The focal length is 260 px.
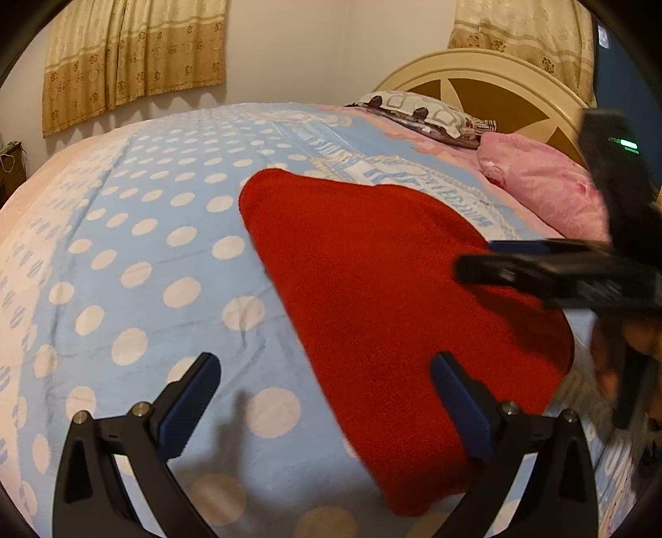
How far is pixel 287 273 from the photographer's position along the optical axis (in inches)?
6.15

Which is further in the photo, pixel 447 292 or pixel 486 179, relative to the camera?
pixel 486 179

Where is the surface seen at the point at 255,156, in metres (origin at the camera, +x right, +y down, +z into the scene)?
(-0.109, -0.204, 0.365)

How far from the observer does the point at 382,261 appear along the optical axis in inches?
6.01

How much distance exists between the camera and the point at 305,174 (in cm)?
32.9

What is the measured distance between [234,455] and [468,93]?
140.0 centimetres

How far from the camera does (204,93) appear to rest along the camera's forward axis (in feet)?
4.293

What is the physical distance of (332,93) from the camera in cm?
172.1

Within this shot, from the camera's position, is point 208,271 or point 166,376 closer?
point 166,376

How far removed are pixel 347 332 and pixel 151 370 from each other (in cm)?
11.5

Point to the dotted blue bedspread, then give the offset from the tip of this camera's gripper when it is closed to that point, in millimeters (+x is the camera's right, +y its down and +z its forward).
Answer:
(137,257), offset (-162, -57, 46)

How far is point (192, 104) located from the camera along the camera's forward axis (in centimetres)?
132.7

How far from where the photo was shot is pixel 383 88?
126.4cm

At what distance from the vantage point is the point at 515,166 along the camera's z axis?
434mm

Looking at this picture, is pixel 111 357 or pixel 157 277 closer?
pixel 111 357

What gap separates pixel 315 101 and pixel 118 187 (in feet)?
6.610

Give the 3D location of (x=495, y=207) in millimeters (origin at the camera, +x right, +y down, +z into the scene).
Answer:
(328, -143, 386)

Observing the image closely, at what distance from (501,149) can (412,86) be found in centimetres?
99.7
